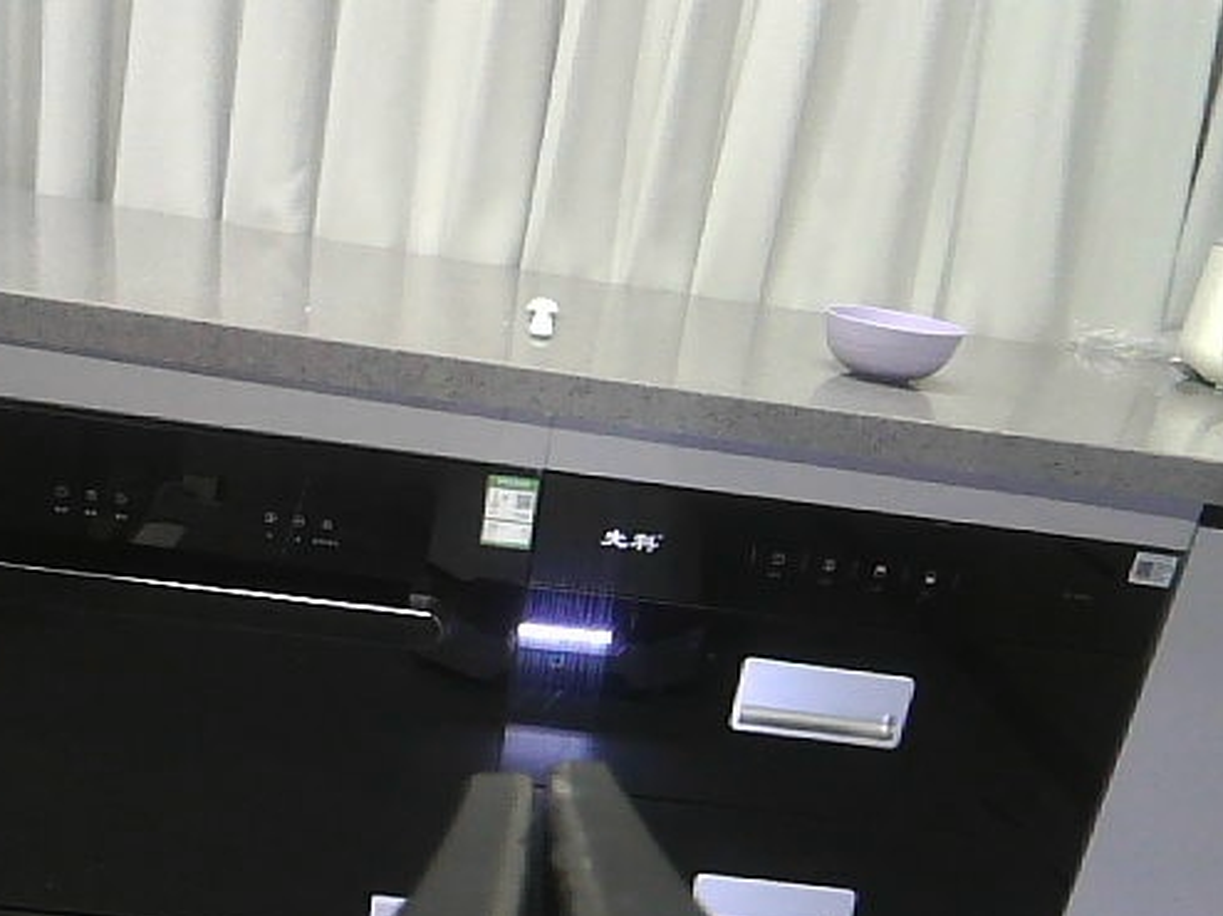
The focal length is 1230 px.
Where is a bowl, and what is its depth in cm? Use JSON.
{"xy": [887, 345], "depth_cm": 114.6}
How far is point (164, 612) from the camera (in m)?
1.072
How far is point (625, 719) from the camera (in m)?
1.146
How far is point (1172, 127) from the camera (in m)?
1.590
